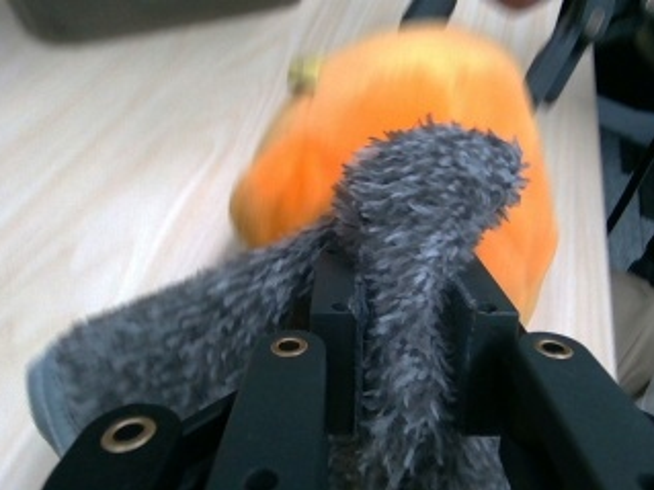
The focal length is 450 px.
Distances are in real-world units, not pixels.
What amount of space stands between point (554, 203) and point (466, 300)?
0.22 metres

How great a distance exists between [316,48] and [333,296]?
28.1 cm

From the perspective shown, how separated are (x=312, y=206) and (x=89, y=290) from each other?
4.90 inches

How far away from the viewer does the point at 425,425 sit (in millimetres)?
74

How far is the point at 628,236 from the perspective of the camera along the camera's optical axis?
3.791ft

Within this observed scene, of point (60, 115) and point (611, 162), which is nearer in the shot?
point (60, 115)

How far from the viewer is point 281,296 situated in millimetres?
98

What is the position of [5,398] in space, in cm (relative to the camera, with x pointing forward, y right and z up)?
(17.0, -11.8, -5.7)

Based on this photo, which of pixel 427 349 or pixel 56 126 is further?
pixel 56 126

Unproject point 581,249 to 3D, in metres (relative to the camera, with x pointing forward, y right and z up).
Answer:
(0.245, 0.145, -0.002)

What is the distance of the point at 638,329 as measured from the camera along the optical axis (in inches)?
13.02

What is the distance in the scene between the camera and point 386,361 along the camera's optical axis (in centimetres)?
7.8

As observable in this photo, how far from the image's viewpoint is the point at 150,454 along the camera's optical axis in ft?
0.18

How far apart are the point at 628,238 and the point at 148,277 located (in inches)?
51.43

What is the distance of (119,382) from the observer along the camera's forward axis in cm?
9.3

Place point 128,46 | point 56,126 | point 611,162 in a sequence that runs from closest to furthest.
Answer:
point 56,126, point 128,46, point 611,162

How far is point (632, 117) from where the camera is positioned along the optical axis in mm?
1307
